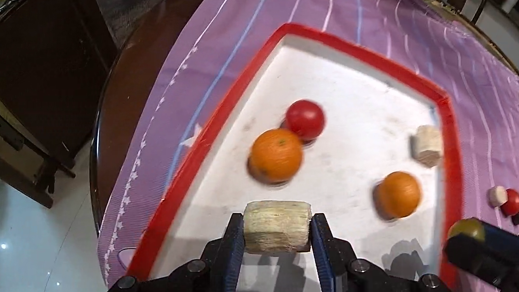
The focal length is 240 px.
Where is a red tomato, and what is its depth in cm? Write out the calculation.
Location: (304, 116)
Edge pixels: (290, 106), (321, 131)
Apparent size = sqrt((321 - 290)^2 + (131 - 106)^2) = 40 px
True size ≈ 3.0 cm
Depth = focal length * true size / apparent size = 240 * 3.0 / 40 = 18.0 cm
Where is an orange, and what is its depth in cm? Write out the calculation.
Location: (276, 155)
Edge pixels: (275, 129), (275, 183)
Apparent size = 183 - 129 = 54 px
True size ≈ 3.5 cm
Depth = focal length * true size / apparent size = 240 * 3.5 / 54 = 15.6 cm
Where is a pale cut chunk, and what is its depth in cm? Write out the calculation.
Location: (274, 225)
Edge pixels: (277, 200), (277, 252)
Apparent size = 252 - 200 = 52 px
True size ≈ 2.6 cm
Depth = focal length * true size / apparent size = 240 * 2.6 / 52 = 12.0 cm
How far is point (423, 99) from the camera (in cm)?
23.0
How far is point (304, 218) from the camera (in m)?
0.114
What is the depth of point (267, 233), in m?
0.110
